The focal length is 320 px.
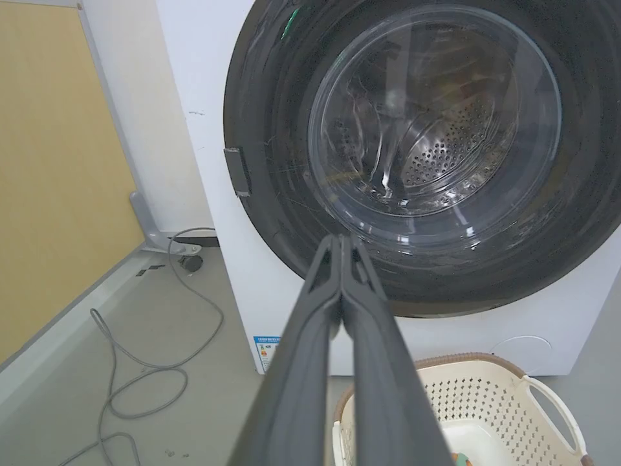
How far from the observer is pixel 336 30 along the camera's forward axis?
328 millimetres

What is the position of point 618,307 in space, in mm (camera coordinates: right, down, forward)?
(762, 187, 689)

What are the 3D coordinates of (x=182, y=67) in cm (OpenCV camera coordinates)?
(-14.8, -19.2, 37.7)

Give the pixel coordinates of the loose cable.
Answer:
(151, 369)

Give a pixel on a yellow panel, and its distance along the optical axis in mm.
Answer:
(9, 195), 725 mm

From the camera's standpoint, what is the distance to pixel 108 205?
98.7 centimetres

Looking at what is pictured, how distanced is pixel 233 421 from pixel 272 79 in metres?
0.601

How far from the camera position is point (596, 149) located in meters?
0.313

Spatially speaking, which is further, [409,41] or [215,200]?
[215,200]

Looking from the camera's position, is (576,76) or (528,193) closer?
(576,76)

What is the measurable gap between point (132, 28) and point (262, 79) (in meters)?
0.793

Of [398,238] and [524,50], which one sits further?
[398,238]

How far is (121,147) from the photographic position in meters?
1.024

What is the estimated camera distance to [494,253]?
1.361 feet

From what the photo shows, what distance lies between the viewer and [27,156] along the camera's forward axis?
2.487 ft

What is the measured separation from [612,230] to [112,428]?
2.935 ft

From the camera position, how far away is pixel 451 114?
1.289ft

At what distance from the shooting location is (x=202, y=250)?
47.37 inches

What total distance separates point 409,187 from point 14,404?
3.069 ft
